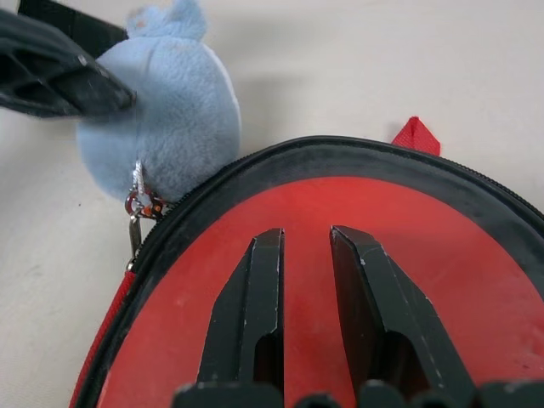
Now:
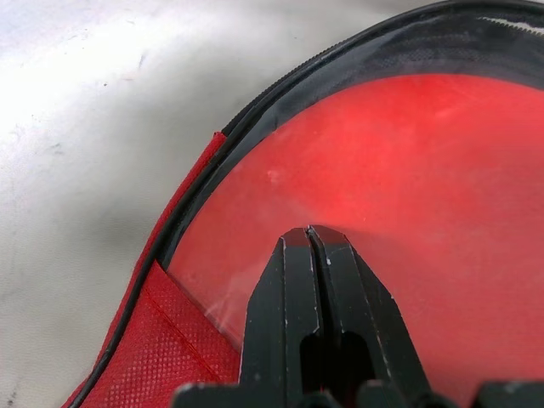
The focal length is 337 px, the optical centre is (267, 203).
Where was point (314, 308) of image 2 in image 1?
on the gripper
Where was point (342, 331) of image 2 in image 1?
on the gripper
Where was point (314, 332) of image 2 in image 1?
on the gripper
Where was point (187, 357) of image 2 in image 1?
out of view
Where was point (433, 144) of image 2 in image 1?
hidden
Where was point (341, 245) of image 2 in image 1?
on the gripper
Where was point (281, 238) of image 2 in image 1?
on the gripper
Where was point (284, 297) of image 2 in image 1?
on the gripper
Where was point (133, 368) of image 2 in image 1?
out of view
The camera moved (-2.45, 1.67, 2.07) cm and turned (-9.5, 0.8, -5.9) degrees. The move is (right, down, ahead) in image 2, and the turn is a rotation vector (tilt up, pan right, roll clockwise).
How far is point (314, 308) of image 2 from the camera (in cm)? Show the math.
Match in image 1: it moves with the camera, so can't triangulate
Estimated depth ≈ 6.5 cm
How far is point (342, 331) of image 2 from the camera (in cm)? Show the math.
Match in image 1: it moves with the camera, so can't triangulate
Estimated depth ≈ 6.1 cm
